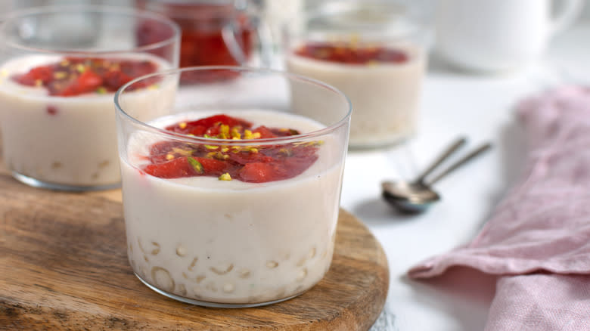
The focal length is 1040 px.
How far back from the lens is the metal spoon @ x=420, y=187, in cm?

Approximately 51 centimeters

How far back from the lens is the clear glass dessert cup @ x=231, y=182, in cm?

Approximately 37 centimeters

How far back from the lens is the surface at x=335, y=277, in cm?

Approximately 42 centimeters

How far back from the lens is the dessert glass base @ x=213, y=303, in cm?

Approximately 39 centimeters

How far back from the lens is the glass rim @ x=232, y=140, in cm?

Approximately 36 centimeters

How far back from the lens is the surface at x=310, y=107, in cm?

Approximately 44 centimeters

